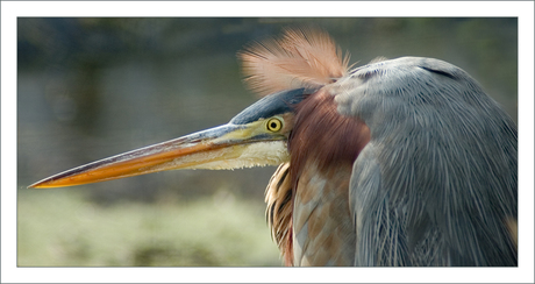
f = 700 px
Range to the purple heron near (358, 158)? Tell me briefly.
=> The estimated depth of the purple heron near (358, 158) from the camera is 47.5 centimetres.
